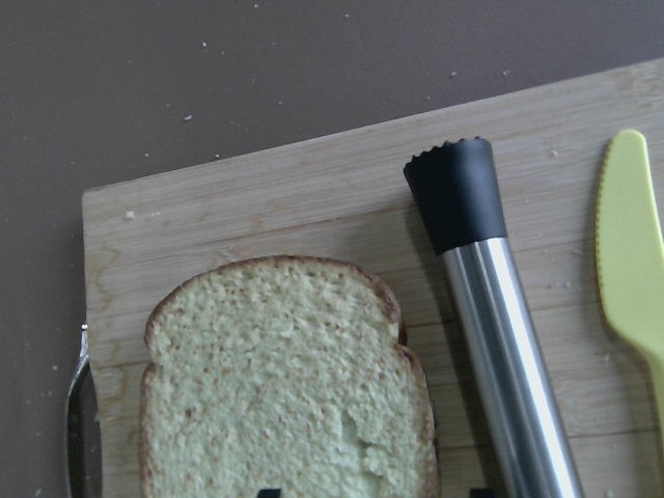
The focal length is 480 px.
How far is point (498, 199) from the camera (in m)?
0.164
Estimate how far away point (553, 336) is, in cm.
17.4
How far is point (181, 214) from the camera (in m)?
0.218
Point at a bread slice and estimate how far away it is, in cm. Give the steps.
Pixel: (284, 383)
Endpoints: (143, 377), (423, 377)
Size in pixels = 423 - 143 = 280 px
True size ~ 10.8 cm
Depth = focal length * true size / size in pixels = 480 * 10.8 / 280 = 18.5 cm
